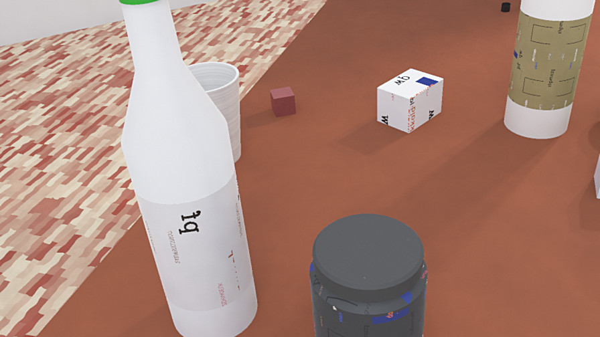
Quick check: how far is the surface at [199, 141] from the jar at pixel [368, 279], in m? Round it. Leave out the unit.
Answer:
0.14
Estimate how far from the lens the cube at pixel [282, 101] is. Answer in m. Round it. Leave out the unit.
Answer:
0.79
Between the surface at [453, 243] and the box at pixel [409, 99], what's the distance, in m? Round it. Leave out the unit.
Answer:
0.22
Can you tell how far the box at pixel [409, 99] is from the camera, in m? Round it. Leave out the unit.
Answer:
0.71
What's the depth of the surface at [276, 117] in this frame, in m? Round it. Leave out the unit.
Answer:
0.80
